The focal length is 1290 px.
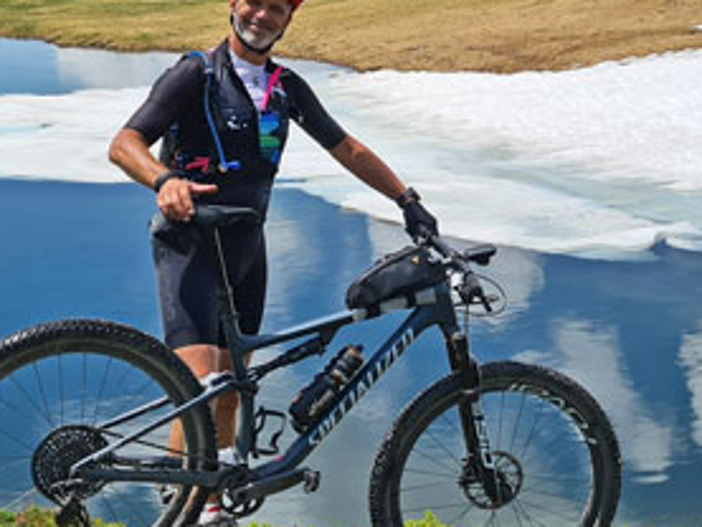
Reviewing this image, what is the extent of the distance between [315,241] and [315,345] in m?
13.2

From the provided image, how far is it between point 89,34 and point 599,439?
52.8m

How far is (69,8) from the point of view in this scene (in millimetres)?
71240

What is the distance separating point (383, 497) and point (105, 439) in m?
1.42

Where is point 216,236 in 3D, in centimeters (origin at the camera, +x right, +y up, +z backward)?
(-67, 13, -641)

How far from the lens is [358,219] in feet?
70.5

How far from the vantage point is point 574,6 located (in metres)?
51.6

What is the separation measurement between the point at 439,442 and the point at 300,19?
53406 millimetres

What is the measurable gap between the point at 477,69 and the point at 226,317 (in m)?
33.1

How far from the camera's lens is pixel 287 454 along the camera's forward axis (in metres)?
6.75

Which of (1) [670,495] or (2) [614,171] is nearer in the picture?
(1) [670,495]

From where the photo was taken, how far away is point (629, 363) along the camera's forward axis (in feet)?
45.7

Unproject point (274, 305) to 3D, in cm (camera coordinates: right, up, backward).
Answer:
(-95, -52, -1623)

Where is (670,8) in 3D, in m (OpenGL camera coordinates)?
(11.99, 9.56, -47.56)

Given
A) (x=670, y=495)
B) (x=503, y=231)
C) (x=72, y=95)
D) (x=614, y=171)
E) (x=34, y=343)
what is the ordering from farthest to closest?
(x=72, y=95), (x=614, y=171), (x=503, y=231), (x=670, y=495), (x=34, y=343)

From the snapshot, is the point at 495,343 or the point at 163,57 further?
the point at 163,57

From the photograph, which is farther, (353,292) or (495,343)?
(495,343)

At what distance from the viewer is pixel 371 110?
3407cm

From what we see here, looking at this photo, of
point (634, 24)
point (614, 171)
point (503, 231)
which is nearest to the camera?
point (503, 231)

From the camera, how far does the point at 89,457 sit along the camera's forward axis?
6414 millimetres

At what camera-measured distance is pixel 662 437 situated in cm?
1186

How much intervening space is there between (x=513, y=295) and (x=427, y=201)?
19.4 feet

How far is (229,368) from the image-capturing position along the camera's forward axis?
6753 millimetres
